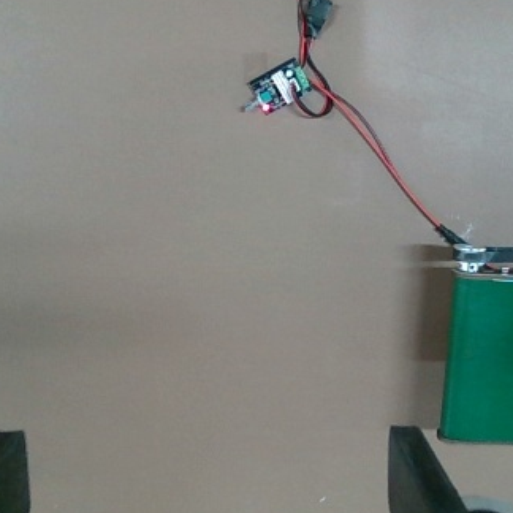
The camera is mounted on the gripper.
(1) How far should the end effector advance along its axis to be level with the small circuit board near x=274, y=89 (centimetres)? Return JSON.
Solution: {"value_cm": 41.8}
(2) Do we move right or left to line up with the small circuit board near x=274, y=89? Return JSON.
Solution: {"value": "right"}
